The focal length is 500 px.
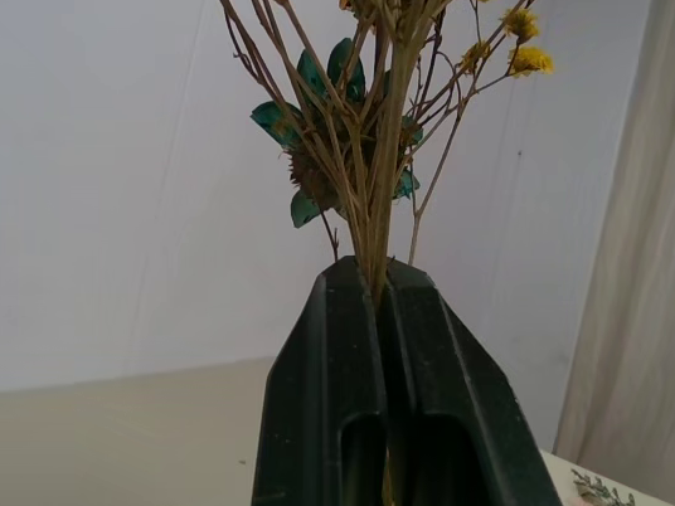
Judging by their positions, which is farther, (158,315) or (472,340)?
(158,315)

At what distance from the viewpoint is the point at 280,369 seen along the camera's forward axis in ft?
0.23

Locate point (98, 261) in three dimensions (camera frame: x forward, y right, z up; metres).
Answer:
(0.545, -0.269, -0.010)

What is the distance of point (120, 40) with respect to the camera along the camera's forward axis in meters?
0.51

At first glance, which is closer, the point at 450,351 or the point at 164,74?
the point at 450,351

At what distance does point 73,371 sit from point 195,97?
35.4cm

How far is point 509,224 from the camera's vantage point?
110.5 cm

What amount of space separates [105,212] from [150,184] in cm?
6.4

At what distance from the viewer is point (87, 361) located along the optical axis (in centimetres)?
55.8

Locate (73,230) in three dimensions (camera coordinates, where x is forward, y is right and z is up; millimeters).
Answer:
(515, -282, 23)

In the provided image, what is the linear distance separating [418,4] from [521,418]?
6.8cm

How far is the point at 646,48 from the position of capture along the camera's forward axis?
4.034ft

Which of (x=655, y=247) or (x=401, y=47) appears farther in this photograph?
(x=655, y=247)

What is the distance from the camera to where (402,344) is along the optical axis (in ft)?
0.23

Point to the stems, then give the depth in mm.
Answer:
(377, 223), 89 mm

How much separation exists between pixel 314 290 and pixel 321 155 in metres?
0.03

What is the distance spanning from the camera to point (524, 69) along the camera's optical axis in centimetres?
14.6

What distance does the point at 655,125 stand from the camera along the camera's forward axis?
1.24 m
